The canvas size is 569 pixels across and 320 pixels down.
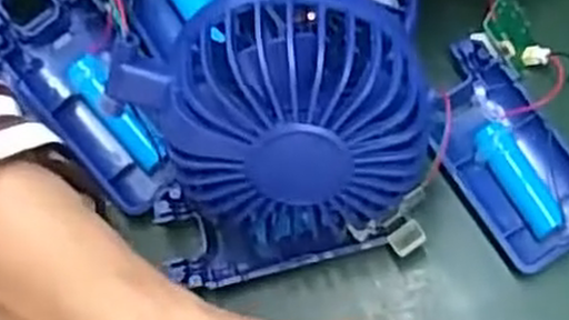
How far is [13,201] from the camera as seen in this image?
10.74 inches

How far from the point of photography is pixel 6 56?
34.9cm

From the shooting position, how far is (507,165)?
12.56 inches

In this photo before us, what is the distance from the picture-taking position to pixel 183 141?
26.5cm

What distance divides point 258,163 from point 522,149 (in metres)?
0.115

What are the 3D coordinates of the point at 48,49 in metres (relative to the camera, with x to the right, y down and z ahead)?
(-0.092, -0.043, 0.360)

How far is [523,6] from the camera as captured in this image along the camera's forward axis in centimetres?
34.7

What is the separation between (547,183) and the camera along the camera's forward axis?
31.8cm

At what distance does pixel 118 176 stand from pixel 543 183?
6.59 inches

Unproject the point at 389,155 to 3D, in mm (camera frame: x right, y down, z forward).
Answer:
(34, -2, 267)

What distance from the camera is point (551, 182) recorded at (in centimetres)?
31.8

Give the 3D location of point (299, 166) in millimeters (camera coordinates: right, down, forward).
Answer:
(5, 2, 269)

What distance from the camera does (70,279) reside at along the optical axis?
0.257 metres

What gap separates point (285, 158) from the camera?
26.7 cm
